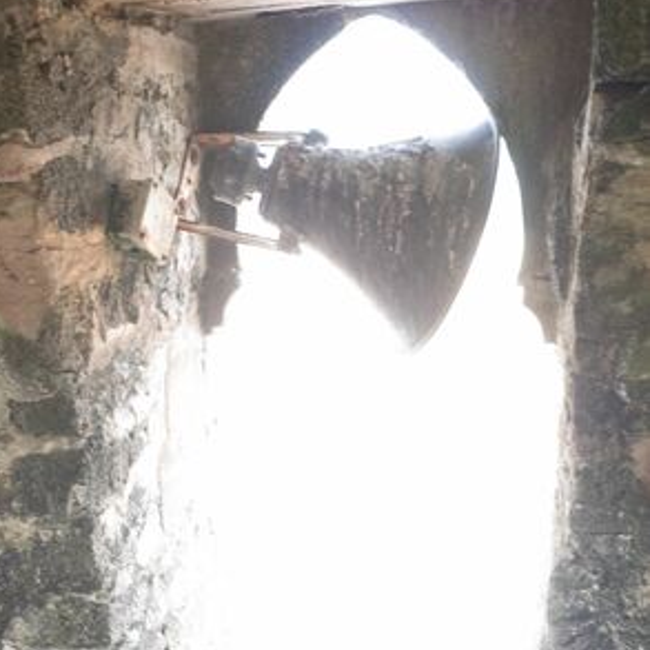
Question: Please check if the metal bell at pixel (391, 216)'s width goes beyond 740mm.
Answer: no

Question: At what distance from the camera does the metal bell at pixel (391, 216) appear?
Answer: The metal bell at pixel (391, 216) sits about 95.5in away.

